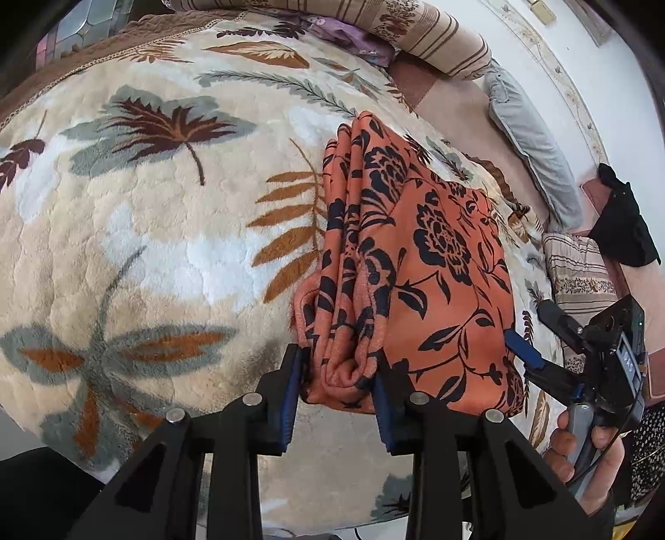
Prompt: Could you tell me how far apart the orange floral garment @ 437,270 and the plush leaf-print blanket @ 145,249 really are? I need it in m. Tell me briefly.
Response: About 0.179 m, straight-line.

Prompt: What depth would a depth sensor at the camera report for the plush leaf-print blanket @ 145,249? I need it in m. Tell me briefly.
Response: Around 0.106 m.

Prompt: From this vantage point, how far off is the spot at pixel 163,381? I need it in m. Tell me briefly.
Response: 0.091 m or so.

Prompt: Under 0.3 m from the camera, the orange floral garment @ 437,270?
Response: Yes.

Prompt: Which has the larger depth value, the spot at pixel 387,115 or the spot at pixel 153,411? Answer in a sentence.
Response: That's the spot at pixel 387,115.

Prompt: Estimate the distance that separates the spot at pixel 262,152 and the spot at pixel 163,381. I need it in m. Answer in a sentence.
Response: That's roughly 0.170 m.

